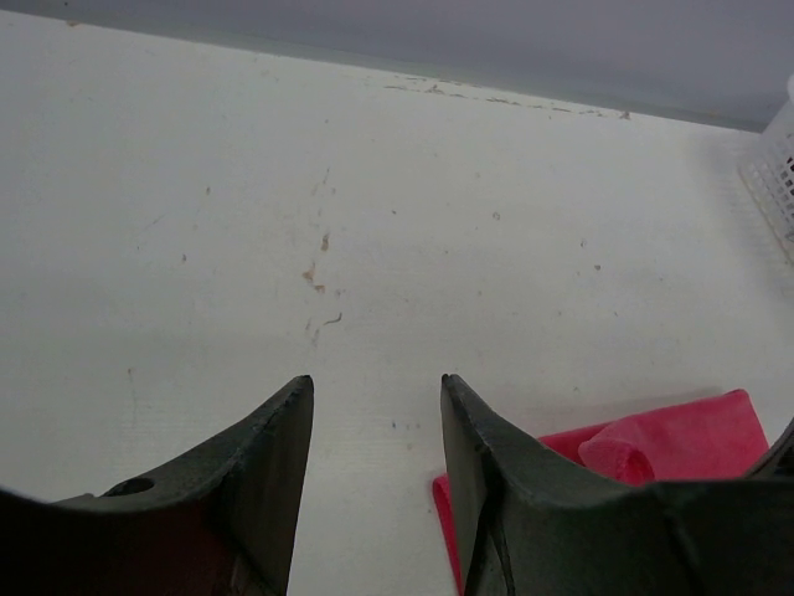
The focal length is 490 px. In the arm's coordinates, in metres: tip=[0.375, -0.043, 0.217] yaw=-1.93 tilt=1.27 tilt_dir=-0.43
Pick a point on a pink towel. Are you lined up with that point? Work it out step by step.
Pink towel: at (710, 437)
Going straight down, the gripper lands at: (322, 456)
Offset right in the picture: about 0.313 m
Offset up in the picture: about 0.020 m
Picture right, in the arm's axes = (cos(yaw), sin(yaw)) = (cos(-1.93), sin(-1.93)) = (-0.352, -0.936)
Picture up, in the arm's axes = (-sin(yaw), cos(yaw)) = (0.936, -0.352)
Move = offset right * picture right + offset up * picture up = 0.313 * (-0.352, -0.936) + 0.020 * (0.936, -0.352) = (-0.091, -0.300) m
Goal = tip + move = (0.375, -0.043) + (-0.091, -0.300) = (0.284, -0.343) m
Length of the move = sqrt((-0.091)^2 + (-0.300)^2) = 0.313 m
Lined up (within 0.02 m)? 0.313 >= 0.02, so no
